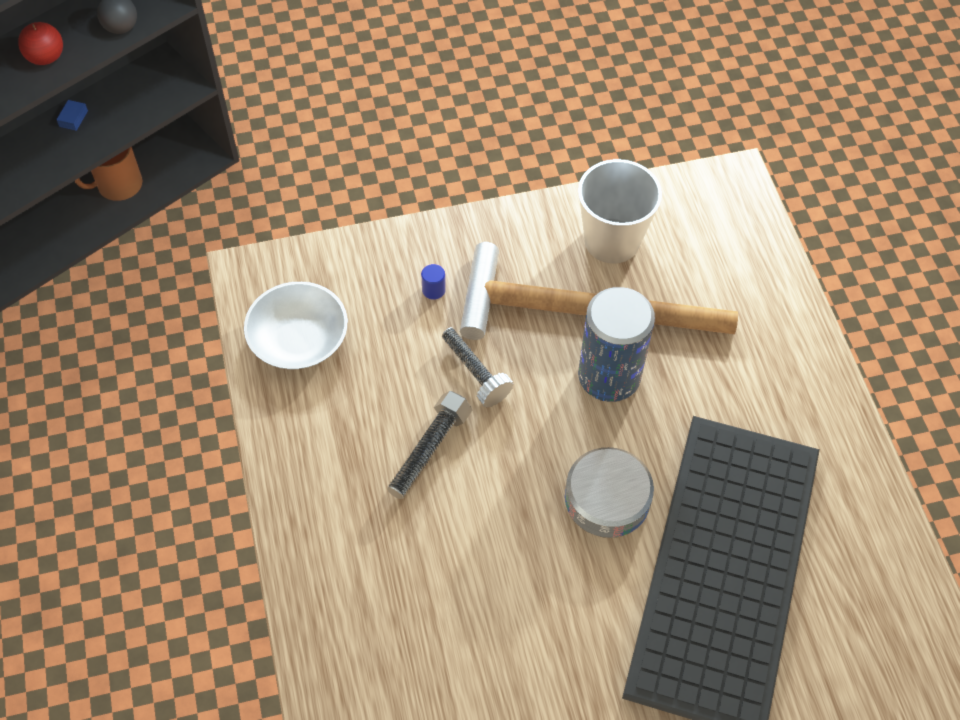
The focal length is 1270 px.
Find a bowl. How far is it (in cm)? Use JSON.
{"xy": [295, 325], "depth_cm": 136.3}
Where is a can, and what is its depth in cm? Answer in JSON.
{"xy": [608, 492], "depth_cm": 123.1}
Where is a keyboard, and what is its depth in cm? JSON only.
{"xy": [723, 576], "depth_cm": 121.0}
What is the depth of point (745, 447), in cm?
127.7
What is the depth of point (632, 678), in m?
1.159
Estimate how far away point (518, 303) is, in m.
1.365
